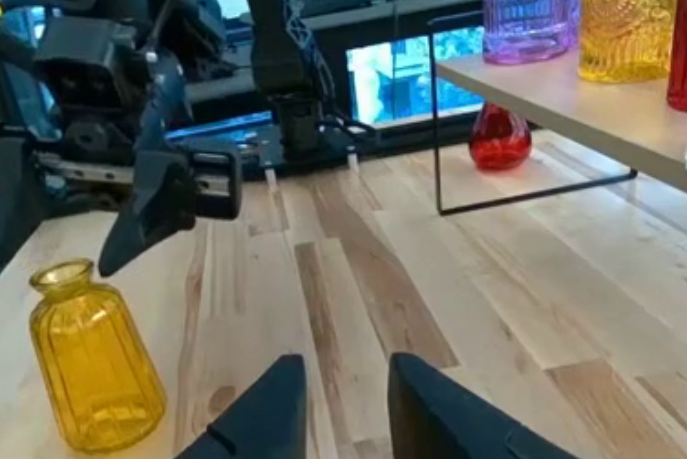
Can the hand, opened 1 inch, get around the yellow vase at [106, 394]? (Y/N) N.
I want to know how far the yellow vase at [106, 394] is from the camera. Approximately 14.0 inches.
